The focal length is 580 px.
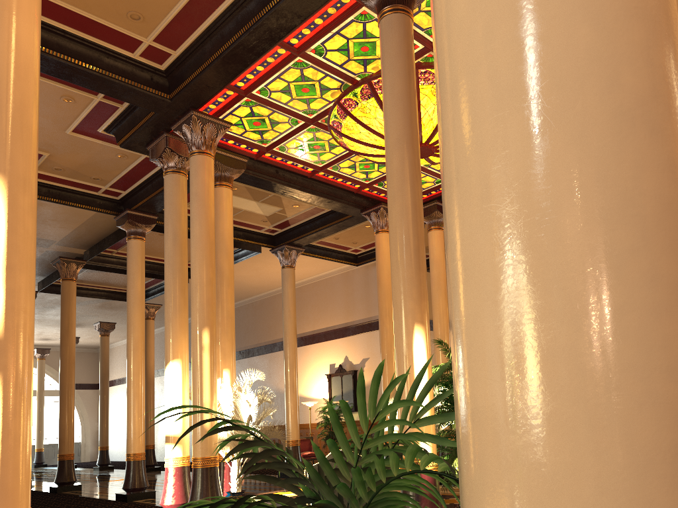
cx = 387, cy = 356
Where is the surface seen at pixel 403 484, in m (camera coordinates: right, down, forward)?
(0.05, 0.29, 1.31)

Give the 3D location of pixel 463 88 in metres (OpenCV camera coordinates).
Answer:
(0.10, -0.36, 0.78)

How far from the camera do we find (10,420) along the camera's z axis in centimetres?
294

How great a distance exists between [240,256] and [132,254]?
4.21 meters

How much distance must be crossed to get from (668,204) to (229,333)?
9.19 m

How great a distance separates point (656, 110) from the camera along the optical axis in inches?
27.4

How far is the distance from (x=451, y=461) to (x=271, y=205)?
29.8ft

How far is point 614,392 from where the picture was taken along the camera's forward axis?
2.11ft

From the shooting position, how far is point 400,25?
575cm

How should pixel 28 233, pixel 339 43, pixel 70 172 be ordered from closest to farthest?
pixel 28 233 < pixel 339 43 < pixel 70 172

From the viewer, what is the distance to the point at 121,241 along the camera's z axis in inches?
575

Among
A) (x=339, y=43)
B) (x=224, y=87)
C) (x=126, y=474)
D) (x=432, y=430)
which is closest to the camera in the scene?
(x=432, y=430)

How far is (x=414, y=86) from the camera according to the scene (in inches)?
227

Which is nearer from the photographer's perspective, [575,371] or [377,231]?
[575,371]

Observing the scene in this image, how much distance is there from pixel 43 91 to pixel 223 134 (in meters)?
2.50

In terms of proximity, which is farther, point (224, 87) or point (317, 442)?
point (317, 442)

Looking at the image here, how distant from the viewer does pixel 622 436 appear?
64cm

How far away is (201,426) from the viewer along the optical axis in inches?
316

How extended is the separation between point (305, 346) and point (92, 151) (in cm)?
1067

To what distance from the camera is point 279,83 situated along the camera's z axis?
27.2 ft

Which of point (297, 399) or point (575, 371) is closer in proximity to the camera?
point (575, 371)

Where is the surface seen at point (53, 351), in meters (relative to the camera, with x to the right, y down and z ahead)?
(-17.94, -0.27, 31.25)

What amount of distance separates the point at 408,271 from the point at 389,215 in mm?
625
